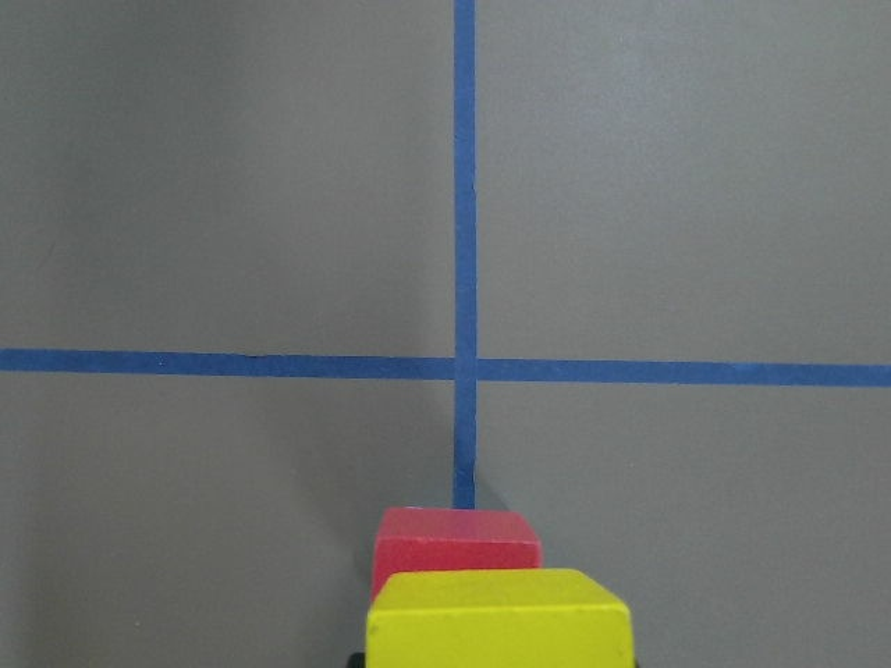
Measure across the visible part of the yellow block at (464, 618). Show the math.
Physical span: about 6.1 cm
Endpoints: (368, 618), (629, 618)
Span in the image = 629 - 368 = 261 px
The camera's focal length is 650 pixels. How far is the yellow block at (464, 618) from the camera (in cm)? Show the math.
Distance from the camera = focal length * physical span / span in the image = 650 * 6.1 / 261 = 15.2 cm
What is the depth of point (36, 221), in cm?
29.6
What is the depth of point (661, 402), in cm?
29.2
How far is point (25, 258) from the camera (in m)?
0.295
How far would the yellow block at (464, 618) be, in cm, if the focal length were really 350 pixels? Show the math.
Distance from the camera = focal length * physical span / span in the image = 350 * 6.1 / 261 = 8.2 cm
